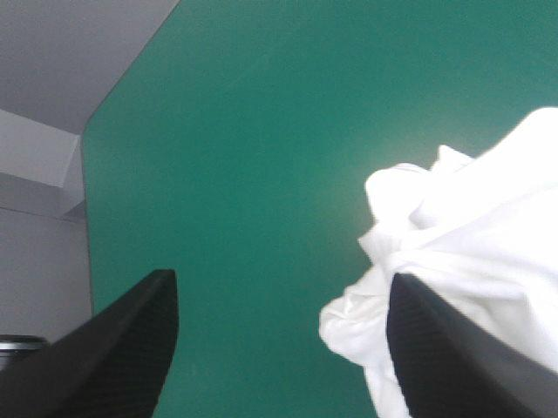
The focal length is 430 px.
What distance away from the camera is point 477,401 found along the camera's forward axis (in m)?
0.072

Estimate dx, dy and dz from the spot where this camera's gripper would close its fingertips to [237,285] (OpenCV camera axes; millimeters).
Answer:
(-33, 44, 216)

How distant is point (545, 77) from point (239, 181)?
230 mm

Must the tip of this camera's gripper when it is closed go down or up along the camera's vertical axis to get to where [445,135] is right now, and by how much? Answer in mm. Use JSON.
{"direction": "up", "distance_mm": 61}

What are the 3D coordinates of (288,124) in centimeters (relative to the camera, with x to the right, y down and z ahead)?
(0.8, -4.9, 33.0)

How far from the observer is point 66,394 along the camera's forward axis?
64 millimetres

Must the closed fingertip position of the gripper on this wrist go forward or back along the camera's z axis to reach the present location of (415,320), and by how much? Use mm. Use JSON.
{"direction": "back", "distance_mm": 22}

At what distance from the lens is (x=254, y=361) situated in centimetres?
30.9

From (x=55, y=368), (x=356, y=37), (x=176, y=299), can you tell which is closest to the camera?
(x=55, y=368)

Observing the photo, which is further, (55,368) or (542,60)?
(542,60)

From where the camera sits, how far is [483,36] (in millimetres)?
227

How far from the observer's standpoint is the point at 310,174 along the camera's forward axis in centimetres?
30.3

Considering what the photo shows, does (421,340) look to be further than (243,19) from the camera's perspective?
No

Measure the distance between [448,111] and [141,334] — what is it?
196mm

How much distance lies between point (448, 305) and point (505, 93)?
0.153 m

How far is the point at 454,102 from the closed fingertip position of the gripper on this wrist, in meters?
0.162

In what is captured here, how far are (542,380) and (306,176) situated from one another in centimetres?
24.0

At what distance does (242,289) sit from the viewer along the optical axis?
0.333 m

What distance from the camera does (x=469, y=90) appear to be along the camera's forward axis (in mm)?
225

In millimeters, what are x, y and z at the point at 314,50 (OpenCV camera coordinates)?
(27, -104, 322)

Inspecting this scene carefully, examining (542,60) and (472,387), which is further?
(542,60)

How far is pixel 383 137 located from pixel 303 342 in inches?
5.54

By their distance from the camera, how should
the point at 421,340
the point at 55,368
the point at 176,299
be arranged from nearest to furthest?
the point at 55,368
the point at 421,340
the point at 176,299

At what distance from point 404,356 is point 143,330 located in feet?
0.206

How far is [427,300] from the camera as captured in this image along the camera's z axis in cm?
10.1

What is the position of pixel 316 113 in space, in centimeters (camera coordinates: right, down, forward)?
(2.8, -5.4, 30.9)

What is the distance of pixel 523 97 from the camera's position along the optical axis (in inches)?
8.14
